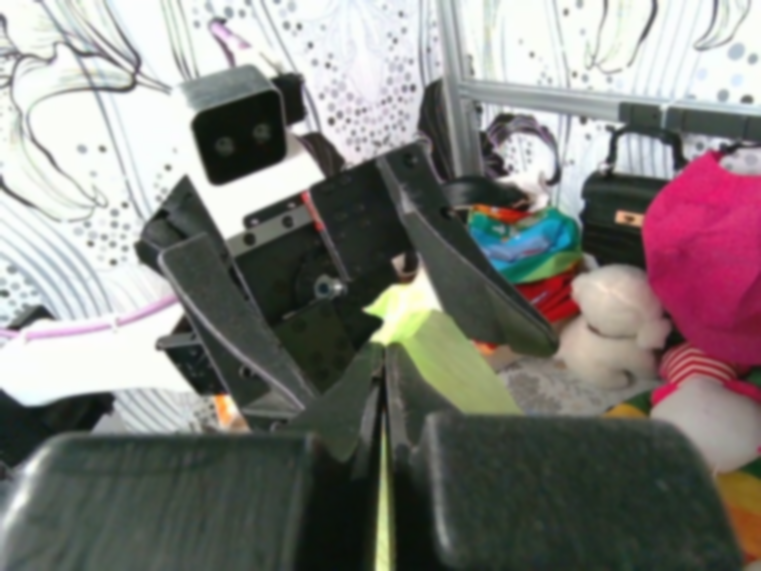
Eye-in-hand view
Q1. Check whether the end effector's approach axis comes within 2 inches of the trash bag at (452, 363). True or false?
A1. true

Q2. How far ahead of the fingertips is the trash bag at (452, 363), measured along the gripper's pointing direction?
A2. 0.3 inches

